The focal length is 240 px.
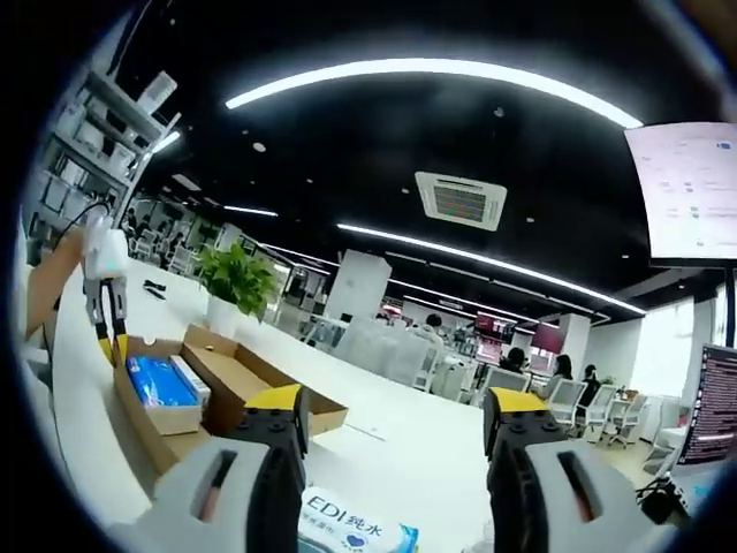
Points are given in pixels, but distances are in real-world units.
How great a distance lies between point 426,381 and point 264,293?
2175 millimetres

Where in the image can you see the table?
[399, 460]

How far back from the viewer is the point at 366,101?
178.1cm

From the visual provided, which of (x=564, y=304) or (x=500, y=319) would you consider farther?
(x=564, y=304)

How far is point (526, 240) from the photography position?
2.865m

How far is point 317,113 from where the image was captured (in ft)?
6.669

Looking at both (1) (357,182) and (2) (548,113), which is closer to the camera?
(2) (548,113)

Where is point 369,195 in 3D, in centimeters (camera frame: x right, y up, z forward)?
(-26.0, 119.0, 324.3)

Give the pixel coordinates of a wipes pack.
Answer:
(350,532)

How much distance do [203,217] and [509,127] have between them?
6.092 metres

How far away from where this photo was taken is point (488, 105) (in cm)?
142.5

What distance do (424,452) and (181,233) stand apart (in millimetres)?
6223

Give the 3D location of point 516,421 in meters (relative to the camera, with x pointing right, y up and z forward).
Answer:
(0.047, -0.052, 0.070)

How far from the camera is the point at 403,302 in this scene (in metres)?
4.407

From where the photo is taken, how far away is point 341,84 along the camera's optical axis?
1626mm

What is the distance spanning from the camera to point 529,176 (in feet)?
6.329

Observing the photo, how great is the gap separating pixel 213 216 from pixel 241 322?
5.113m

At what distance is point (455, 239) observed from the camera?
3569mm

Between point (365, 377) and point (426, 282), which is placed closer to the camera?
point (365, 377)
